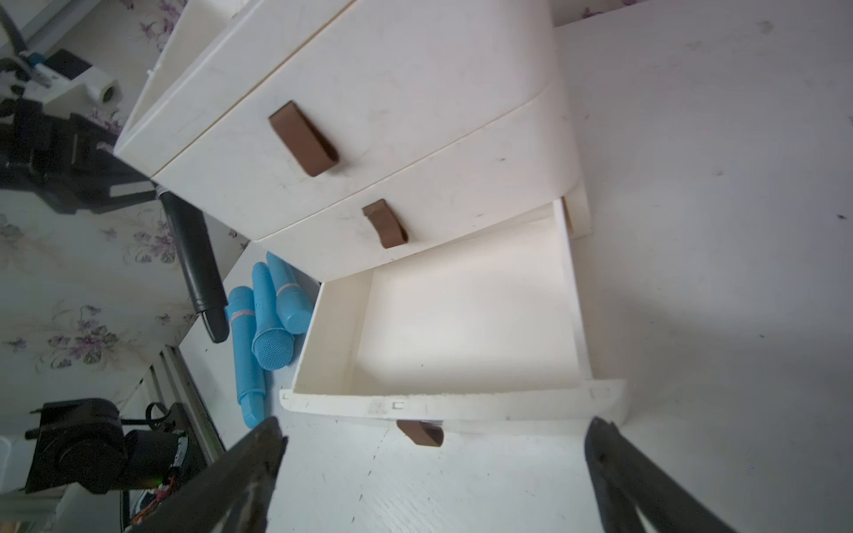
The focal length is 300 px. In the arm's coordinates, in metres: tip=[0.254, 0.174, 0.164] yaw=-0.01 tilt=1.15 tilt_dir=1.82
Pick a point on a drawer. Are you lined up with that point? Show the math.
Drawer: pixel (407, 74)
Spot straight below the gripper: (545, 466)
Error right in the picture ≈ 0.008 m (measured parallel to the ground, though from here the point appears left of the landing spot)
Error up in the picture ≈ 0.146 m
Picture right, in the arm's axes = (cos(yaw), sin(yaw)) = (cos(-0.01), sin(-0.01)) = (1.000, -0.010)
Picture up, in the arm's axes = (-sin(yaw), cos(yaw)) = (0.010, 1.000)
Move = error right × picture right + error up × picture up = 0.008 × (1.000, -0.010) + 0.146 × (0.010, 1.000) = (0.009, 0.146) m
Target = tip + move = (0.254, 0.174) + (0.009, 0.146) = (0.263, 0.320) m
Length of the move = √(0.009² + 0.146²) = 0.146 m
Lined up (within 0.02 m)? 0.146 ≥ 0.02, so no
